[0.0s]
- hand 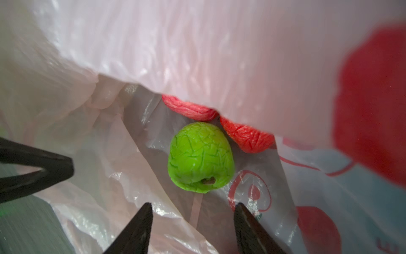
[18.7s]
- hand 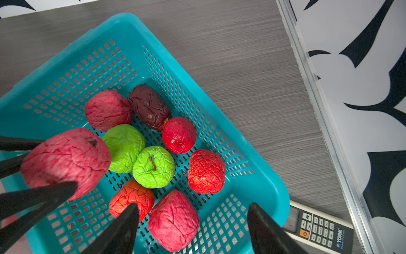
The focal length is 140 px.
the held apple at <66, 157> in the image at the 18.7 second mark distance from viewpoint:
12.5 cm
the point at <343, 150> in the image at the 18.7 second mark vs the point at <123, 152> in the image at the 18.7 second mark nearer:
The point at <123, 152> in the image at the 18.7 second mark
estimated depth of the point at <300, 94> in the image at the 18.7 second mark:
29.3 cm
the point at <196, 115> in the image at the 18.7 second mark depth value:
22.2 cm
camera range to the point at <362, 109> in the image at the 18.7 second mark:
27.3 cm
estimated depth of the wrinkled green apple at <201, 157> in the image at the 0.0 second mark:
10.5 cm
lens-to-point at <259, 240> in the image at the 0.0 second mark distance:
6.2 cm
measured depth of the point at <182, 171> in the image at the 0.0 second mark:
10.8 cm
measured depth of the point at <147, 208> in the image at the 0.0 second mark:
8.6 cm
